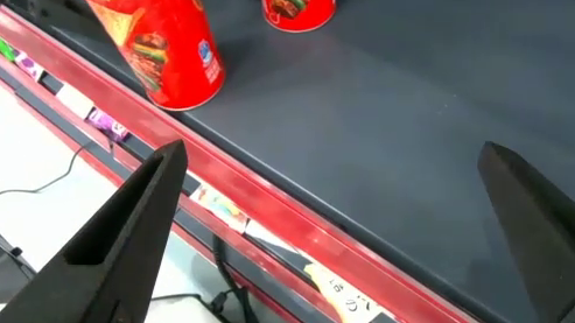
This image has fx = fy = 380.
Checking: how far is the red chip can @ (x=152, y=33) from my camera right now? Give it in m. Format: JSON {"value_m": 0.23}
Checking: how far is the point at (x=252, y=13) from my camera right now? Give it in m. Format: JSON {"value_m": 0.34}
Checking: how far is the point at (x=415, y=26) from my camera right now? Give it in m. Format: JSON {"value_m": 0.32}
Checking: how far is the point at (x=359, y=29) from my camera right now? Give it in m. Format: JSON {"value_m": 0.32}
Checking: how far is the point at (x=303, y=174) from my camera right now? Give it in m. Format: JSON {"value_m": 0.26}
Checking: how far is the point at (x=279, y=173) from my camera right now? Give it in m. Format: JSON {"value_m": 0.26}
